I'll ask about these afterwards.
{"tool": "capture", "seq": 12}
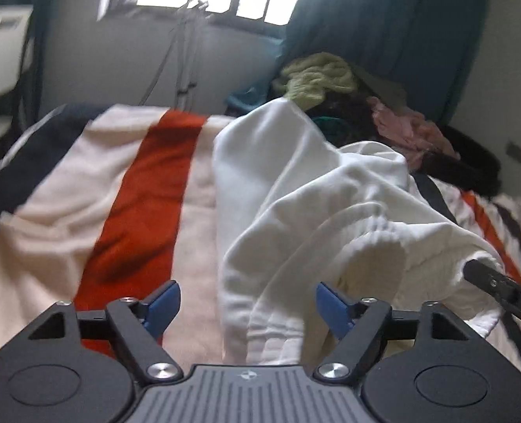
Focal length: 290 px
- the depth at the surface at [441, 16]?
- approx. 4.5 feet
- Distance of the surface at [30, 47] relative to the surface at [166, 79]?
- approx. 3.0 feet
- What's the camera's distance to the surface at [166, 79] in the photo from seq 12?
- approx. 4.9 feet
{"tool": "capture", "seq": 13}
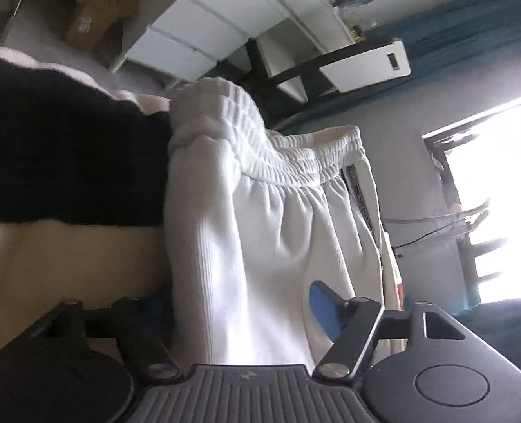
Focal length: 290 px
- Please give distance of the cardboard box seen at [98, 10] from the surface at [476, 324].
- approx. 7.8 feet
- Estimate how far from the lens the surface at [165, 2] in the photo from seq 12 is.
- approx. 4.5 feet
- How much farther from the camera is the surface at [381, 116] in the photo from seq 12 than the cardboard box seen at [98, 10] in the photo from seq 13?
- 1.8 feet
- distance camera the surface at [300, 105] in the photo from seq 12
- approx. 4.3 feet
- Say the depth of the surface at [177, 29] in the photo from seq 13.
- approx. 2.9 feet
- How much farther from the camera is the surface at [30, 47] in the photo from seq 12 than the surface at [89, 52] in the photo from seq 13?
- 0.7 feet
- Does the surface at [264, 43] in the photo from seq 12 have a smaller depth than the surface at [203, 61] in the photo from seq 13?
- no
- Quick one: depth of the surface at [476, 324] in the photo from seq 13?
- approx. 4.1 feet
